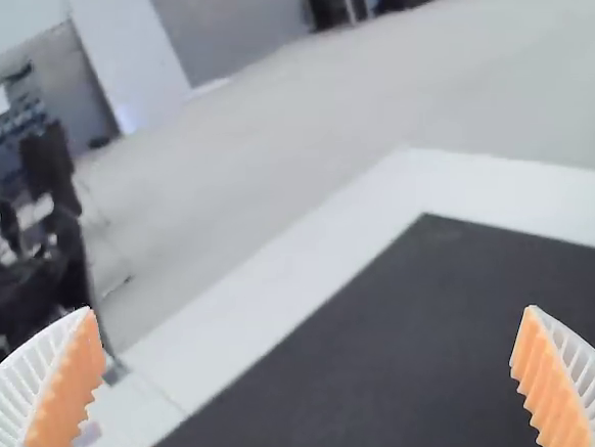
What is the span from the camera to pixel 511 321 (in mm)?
685

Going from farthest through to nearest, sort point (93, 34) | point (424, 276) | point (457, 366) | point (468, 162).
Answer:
point (93, 34) > point (468, 162) > point (424, 276) > point (457, 366)

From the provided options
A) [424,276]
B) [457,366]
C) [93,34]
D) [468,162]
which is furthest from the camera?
[93,34]

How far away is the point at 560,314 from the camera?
0.66m

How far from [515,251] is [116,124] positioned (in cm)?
449.9

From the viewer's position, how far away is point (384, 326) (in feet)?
2.50

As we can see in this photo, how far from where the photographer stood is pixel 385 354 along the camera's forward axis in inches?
28.07

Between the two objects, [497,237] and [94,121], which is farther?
[94,121]

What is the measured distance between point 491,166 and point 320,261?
42.7cm

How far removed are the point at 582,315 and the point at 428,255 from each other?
1.002 ft

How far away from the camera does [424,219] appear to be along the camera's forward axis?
1.00 meters

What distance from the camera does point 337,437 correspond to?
61.2 cm

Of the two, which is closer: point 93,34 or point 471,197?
point 471,197

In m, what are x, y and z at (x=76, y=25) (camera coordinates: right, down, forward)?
(-1.939, -1.752, 4.285)

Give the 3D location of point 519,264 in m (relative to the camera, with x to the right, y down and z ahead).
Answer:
(0.333, 0.060, 0.787)

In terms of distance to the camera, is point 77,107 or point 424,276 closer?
point 424,276

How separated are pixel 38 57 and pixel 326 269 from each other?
422.3 cm

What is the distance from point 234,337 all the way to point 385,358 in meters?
0.26

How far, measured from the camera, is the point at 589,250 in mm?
754

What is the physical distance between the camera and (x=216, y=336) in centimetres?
87.1

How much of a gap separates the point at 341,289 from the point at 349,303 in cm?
4.6

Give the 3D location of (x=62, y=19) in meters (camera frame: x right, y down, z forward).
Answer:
(-2.069, -1.811, 4.246)

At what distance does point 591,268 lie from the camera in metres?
0.72
